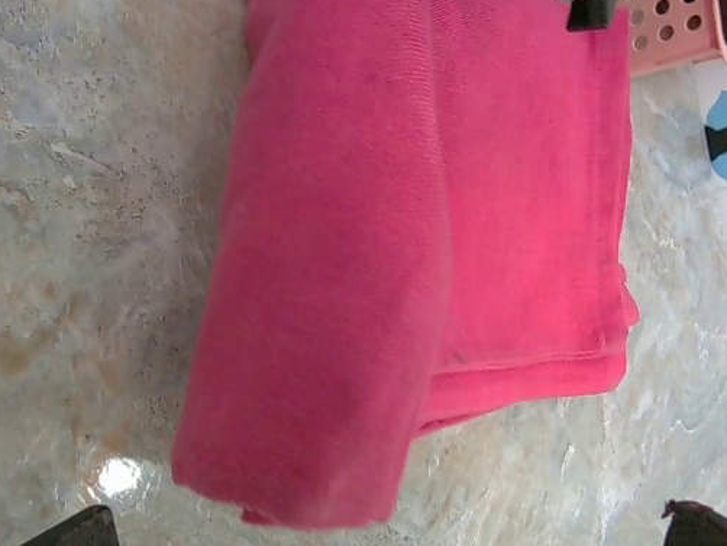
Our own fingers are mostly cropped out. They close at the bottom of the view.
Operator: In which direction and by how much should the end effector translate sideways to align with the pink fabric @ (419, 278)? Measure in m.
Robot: right by 0.007
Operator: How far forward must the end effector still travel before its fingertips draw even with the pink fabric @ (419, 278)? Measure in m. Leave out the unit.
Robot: 0.064
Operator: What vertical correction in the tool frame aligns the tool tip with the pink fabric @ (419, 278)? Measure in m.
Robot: up by 0.021
